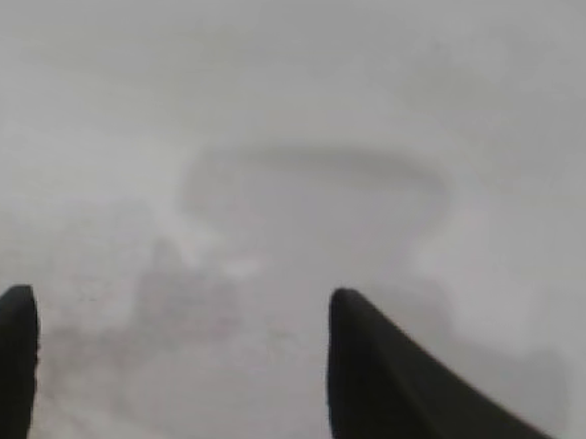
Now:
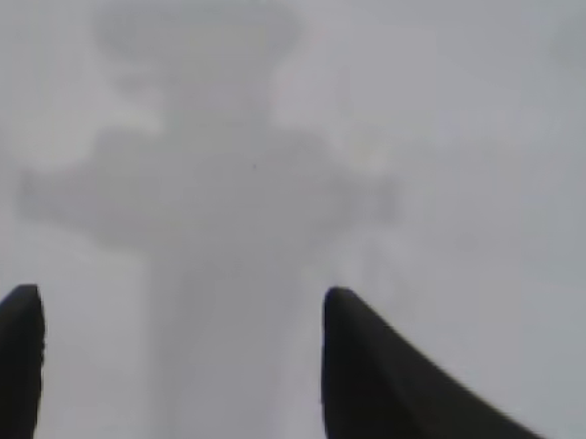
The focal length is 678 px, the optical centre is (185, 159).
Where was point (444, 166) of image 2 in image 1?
out of view
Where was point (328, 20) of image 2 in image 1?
out of view
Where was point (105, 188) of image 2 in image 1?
out of view
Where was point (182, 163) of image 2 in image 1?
out of view
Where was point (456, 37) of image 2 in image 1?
out of view
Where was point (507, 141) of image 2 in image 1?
out of view
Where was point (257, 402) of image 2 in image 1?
out of view
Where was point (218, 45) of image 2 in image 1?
out of view
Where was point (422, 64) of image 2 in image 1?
out of view
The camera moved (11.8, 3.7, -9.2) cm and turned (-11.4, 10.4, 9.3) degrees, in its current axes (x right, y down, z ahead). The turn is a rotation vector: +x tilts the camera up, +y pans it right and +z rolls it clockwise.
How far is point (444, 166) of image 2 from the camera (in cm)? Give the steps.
Match in image 1: out of view, so can't triangulate
Depth by eye ≈ 34.0 cm
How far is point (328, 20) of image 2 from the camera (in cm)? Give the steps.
Match in image 1: out of view, so can't triangulate
Depth by eye ≈ 33.5 cm
